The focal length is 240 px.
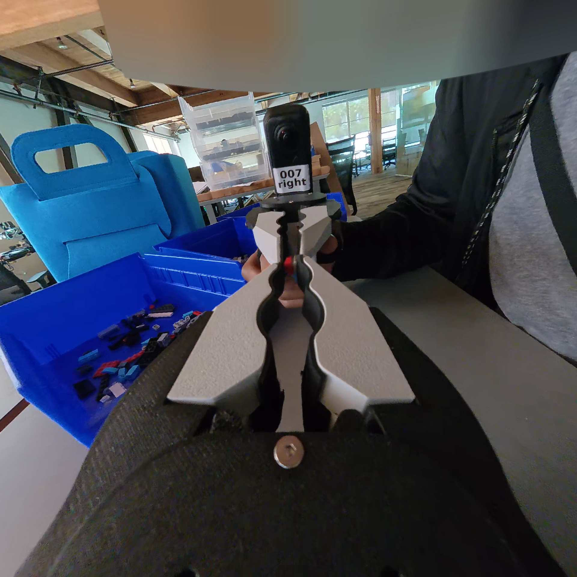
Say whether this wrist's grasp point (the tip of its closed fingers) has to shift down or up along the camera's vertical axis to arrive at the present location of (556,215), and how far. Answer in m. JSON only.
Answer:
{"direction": "up", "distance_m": 0.047}

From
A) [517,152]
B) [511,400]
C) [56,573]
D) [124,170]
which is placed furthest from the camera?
[124,170]

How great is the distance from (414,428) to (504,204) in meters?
0.308

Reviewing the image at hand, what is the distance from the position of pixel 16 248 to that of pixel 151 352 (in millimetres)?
3430

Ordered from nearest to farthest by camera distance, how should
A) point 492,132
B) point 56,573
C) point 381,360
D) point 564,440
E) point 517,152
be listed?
point 56,573, point 381,360, point 564,440, point 517,152, point 492,132

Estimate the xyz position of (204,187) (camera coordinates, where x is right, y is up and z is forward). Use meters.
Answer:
(-0.567, 0.684, 1.641)

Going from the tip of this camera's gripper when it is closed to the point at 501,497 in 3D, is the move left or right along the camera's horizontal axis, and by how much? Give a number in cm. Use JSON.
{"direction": "right", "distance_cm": 4.1}

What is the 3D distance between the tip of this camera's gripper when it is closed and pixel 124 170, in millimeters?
487

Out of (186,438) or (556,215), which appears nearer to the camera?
(186,438)

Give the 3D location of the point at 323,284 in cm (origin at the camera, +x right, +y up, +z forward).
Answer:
(1.6, 0.2, 11.0)

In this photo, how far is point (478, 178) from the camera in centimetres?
29.0

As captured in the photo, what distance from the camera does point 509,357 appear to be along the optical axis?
230 millimetres

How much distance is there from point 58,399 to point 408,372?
0.279 m

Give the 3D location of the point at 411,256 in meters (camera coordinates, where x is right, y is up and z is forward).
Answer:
(0.187, 0.049, 0.369)

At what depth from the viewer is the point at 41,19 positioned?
2.579 m

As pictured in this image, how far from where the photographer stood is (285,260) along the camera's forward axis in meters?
0.154

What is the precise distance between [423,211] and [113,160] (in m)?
0.554

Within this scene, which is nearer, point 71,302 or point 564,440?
point 564,440

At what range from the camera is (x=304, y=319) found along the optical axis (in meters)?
0.349

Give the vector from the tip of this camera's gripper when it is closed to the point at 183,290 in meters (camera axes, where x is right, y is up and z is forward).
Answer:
(-0.180, -0.020, 0.261)

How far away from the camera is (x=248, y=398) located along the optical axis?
0.070 metres

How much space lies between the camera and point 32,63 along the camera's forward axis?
386.5 cm

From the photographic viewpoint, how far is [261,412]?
0.217 m

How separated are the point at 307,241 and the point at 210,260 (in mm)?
208

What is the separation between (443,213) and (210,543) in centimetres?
43.3

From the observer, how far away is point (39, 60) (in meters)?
3.828
